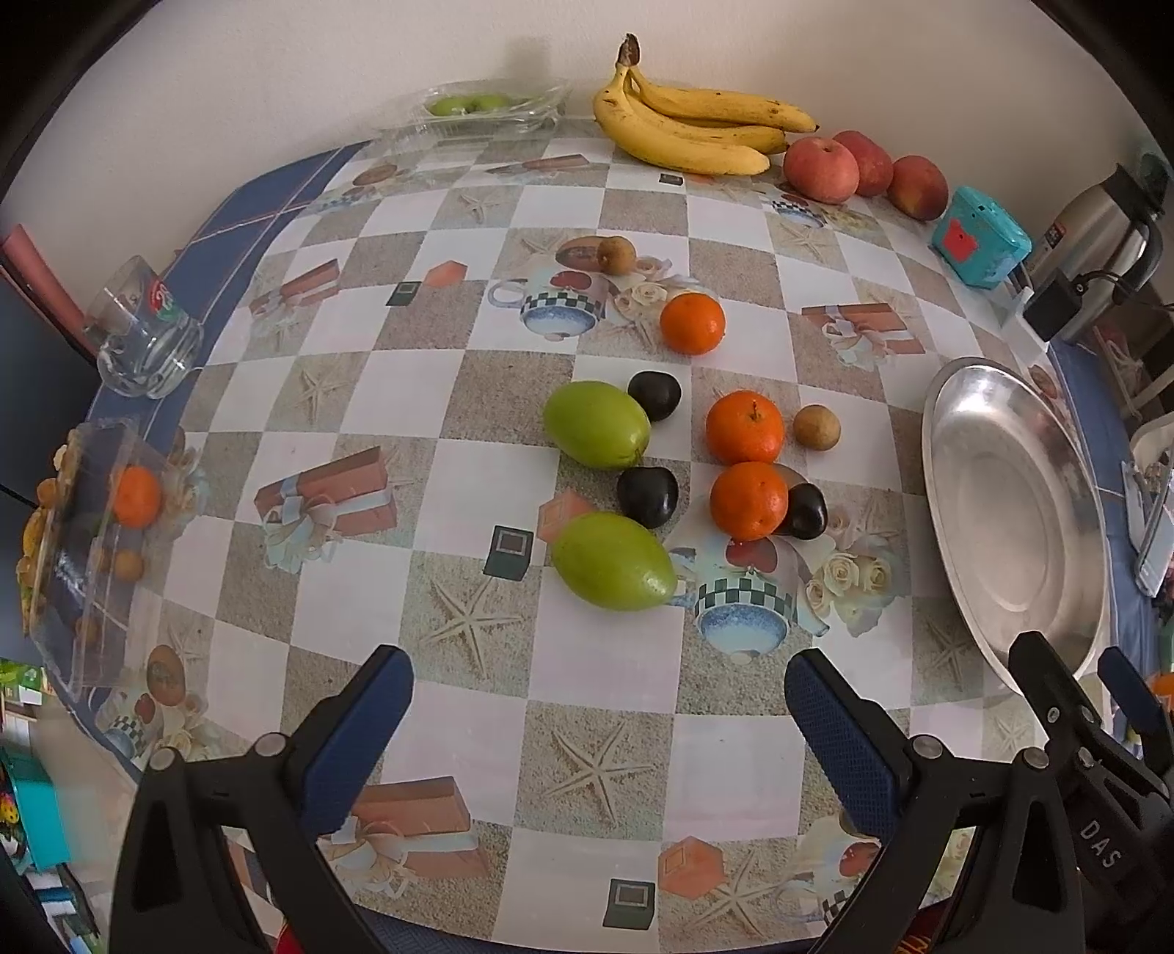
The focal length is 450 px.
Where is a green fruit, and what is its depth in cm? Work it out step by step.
Position in the image: (613, 564)
Edges: (562, 529), (668, 600)
Size in the image = √((668 - 562)² + (600 - 529)²) = 128 px
Real size ≈ 5.2 cm
Distance = focal length × real size / size in the image = 450 × 5.2 / 128 = 18.3 cm
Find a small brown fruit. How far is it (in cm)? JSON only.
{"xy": [817, 428], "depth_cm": 21.0}
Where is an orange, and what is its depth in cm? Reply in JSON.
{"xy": [690, 319], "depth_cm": 22.0}
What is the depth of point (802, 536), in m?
0.201
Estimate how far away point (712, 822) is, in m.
0.166
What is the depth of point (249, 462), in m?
0.226
